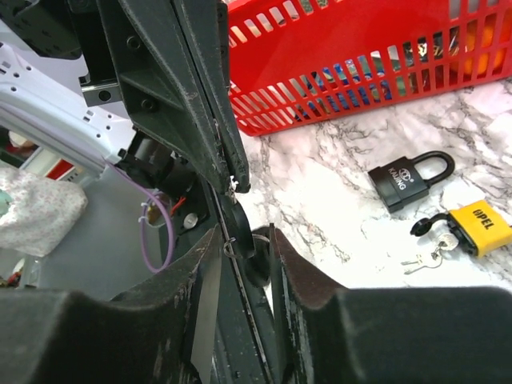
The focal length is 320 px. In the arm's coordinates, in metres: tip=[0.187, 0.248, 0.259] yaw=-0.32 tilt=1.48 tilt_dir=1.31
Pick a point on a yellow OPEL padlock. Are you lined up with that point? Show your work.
Yellow OPEL padlock: pixel (481, 231)
Where the gripper would land if it went straight down: (245, 235)
Error right in the image ≈ 0.121 m
Error up in the image ≈ 0.063 m
Image right, in the arm's axes = (cos(yaw), sin(yaw)) = (cos(-0.32), sin(-0.32)) = (0.949, -0.315)
Image up, in the arm's axes = (-sin(yaw), cos(yaw)) = (0.315, 0.949)
Move = error right × image right + error up × image up = 0.121 × (0.949, -0.315) + 0.063 × (0.315, 0.949) = (0.135, 0.022) m
Goal = tip + move = (0.187, 0.248) + (0.135, 0.022) = (0.322, 0.270) m
Distance to move = √(0.135² + 0.022²) = 0.137 m
Lined up (within 0.02 m)? 0.137 ≥ 0.02, so no
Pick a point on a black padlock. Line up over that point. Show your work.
Black padlock: pixel (398, 184)
Where the gripper would land if it went straight down: (245, 235)
Error right in the image ≈ 0.066 m
Error up in the image ≈ 0.139 m
Image right, in the arm's axes = (cos(yaw), sin(yaw)) = (cos(-0.32), sin(-0.32)) = (0.949, -0.315)
Image up, in the arm's axes = (-sin(yaw), cos(yaw)) = (0.315, 0.949)
Move = error right × image right + error up × image up = 0.066 × (0.949, -0.315) + 0.139 × (0.315, 0.949) = (0.106, 0.111) m
Goal = tip + move = (0.187, 0.248) + (0.106, 0.111) = (0.293, 0.359) m
Distance to move = √(0.106² + 0.111²) = 0.153 m
Lined up to begin with (within 0.02 m)? 0.153 ≥ 0.02, so no
